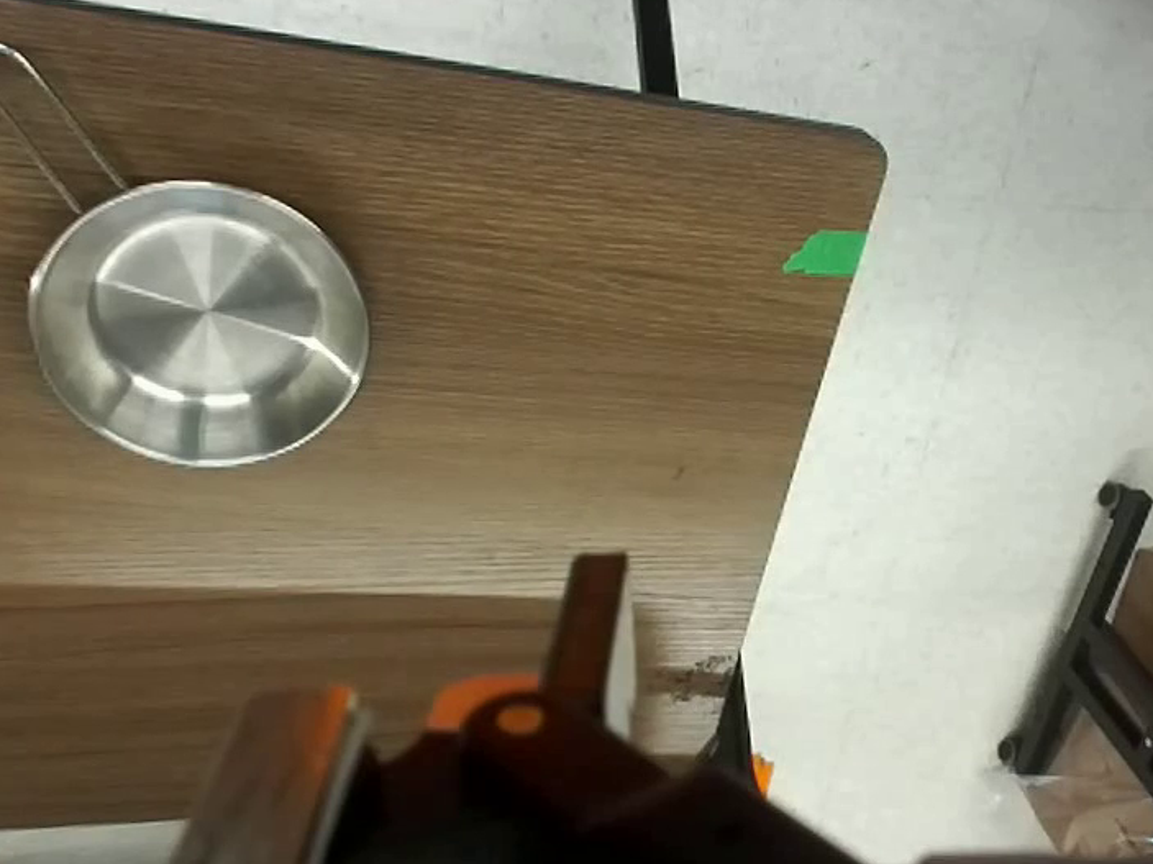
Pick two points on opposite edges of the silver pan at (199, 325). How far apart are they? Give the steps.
Physical size ≈ 11.5 cm
Opposite edges: (60, 400), (188, 180)
Size in the image = sqrt((188 - 60)^2 + (400 - 180)^2) = 255 px
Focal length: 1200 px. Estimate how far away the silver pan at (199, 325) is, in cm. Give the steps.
Distance from the camera = focal length * physical size / size in the image = 1200 * 11.5 / 255 = 54.1 cm
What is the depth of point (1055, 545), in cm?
167.1
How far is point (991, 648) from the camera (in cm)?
174.1
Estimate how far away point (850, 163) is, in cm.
59.0
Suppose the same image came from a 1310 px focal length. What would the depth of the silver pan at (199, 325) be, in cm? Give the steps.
Distance from the camera = focal length * physical size / size in the image = 1310 * 11.5 / 255 = 59.1 cm
